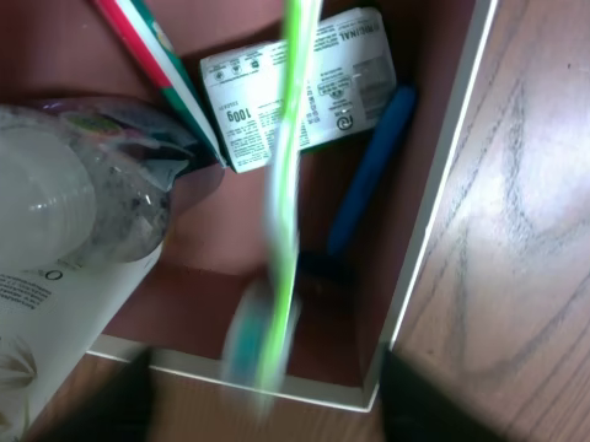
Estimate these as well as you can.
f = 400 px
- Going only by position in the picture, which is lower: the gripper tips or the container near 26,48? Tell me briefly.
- The gripper tips are lower in the picture.
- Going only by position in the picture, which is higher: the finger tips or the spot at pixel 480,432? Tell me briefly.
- The finger tips are higher in the picture.
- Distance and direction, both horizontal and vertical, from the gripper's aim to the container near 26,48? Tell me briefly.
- 11.9 cm to the left and 6.3 cm up, roughly.
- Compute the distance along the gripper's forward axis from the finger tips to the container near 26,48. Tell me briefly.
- 15.2 cm forward.
